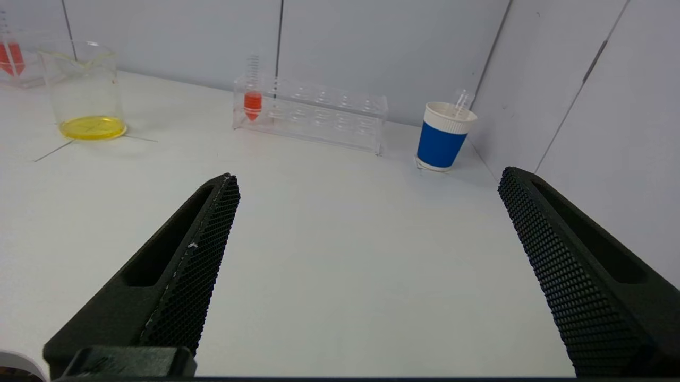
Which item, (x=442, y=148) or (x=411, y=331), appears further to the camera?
(x=442, y=148)

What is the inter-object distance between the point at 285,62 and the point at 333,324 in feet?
1.80

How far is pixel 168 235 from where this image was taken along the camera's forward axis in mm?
93

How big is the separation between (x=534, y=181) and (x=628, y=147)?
284 mm

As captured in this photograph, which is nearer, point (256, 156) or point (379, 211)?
point (379, 211)

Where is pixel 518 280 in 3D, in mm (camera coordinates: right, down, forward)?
(181, 88, 355)

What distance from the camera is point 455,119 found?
487mm

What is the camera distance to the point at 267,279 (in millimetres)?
297

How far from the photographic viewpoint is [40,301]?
243 mm

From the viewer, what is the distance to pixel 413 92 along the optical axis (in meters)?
0.69

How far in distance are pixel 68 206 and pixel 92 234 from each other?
0.170 ft

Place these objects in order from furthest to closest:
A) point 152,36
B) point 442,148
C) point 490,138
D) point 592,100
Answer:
point 152,36 > point 490,138 > point 442,148 > point 592,100

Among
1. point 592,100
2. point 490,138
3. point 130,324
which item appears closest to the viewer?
point 130,324

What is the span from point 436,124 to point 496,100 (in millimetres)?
179

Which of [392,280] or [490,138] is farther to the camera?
[490,138]

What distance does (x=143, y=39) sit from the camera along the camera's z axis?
0.66m

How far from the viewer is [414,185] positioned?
19.29 inches

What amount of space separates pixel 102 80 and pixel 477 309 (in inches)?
19.35

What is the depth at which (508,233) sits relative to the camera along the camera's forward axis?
426 millimetres

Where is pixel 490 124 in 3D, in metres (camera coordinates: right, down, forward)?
(0.263, -0.127, 0.613)

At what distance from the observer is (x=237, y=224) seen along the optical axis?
352 millimetres

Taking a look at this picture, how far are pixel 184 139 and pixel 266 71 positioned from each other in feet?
0.89

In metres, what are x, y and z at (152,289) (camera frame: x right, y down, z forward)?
(-0.042, 0.021, 0.076)
